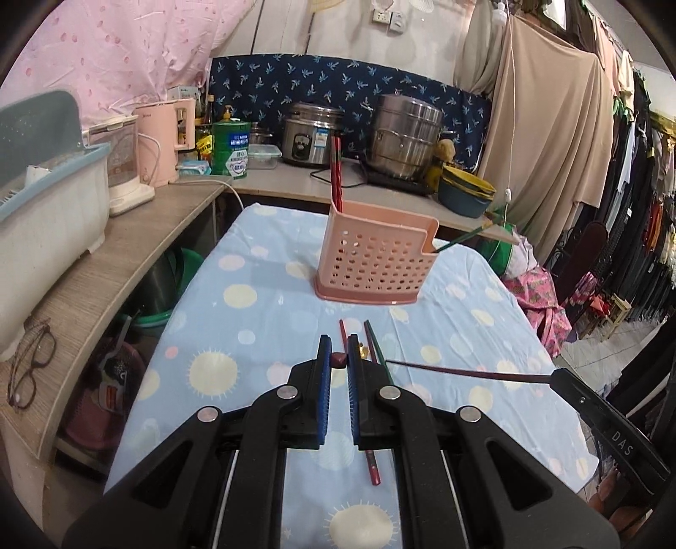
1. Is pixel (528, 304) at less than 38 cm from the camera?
No
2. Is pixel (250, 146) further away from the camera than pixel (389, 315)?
Yes
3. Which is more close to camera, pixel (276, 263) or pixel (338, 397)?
Pixel (338, 397)
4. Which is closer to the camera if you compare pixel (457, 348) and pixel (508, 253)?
Pixel (457, 348)
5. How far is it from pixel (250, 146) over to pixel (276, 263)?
70.2 cm
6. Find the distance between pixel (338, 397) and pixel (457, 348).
21.8 cm
